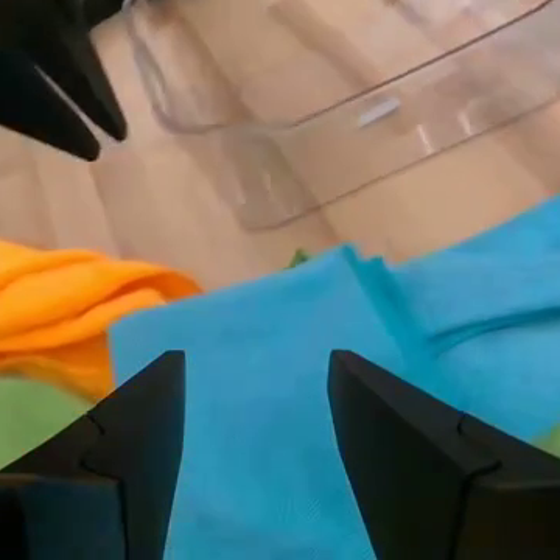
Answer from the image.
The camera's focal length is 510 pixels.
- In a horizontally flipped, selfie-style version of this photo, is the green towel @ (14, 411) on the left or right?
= right
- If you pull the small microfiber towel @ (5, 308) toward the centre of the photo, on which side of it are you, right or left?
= right
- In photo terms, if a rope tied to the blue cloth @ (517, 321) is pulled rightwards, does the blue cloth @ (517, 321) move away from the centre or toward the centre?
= away from the centre
